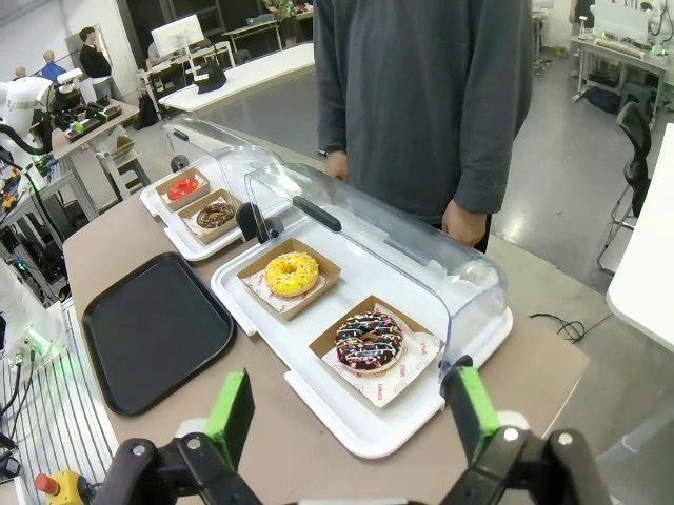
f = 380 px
depth from camera for the point at (596,153)
7.9 feet
Could you estimate how far the point at (562,283) is from the camera?
5.2 feet
From this vantage point, how far off is the point at (176,33)?
9.9 feet
Find the depth of the point at (181,207).
3.0 feet
